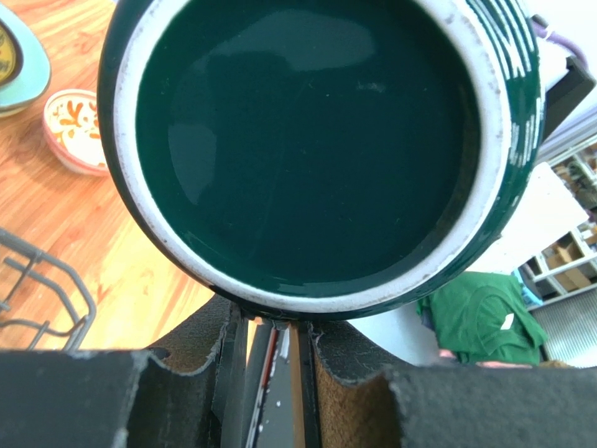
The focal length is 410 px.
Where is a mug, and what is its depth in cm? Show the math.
Pixel: (322, 125)
Edge pixels: (107, 159), (533, 159)
Apparent size = 533 − 107 = 426 px
Real size ≈ 8.6 cm
Depth = focal length × real size ÷ apparent size = 410 × 8.6 ÷ 426 = 8.3 cm
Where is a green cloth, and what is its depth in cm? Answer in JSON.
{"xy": [471, 305], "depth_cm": 85.3}
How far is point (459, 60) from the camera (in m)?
0.070
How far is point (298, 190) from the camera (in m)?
0.091
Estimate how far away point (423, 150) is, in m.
0.083
